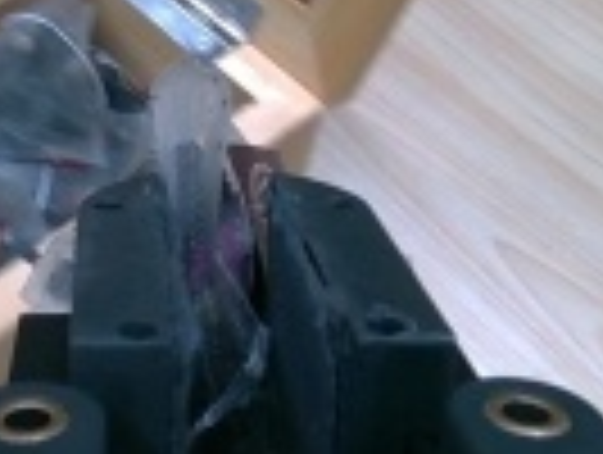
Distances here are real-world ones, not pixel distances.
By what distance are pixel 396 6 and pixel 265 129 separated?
0.042m

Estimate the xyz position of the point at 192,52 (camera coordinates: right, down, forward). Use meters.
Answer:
(-0.028, -0.044, 0.247)

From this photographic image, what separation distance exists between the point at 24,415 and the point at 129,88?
20.0 cm

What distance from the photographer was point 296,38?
0.796 ft

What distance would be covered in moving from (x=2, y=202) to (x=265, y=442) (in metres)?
0.157

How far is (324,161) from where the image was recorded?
0.327 m

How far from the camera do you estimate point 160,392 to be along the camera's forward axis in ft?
0.244

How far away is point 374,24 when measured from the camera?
0.236 meters

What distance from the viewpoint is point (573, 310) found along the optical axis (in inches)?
12.20

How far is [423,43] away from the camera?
0.361 metres

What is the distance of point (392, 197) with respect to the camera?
0.322 meters

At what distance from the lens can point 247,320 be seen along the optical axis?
0.094 meters

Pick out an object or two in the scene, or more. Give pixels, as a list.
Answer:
- clear tea bag (219,324)

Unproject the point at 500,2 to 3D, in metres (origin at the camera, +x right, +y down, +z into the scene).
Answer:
(0.072, -0.083, 0.378)

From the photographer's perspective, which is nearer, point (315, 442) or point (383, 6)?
point (315, 442)

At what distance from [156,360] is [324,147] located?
258 millimetres
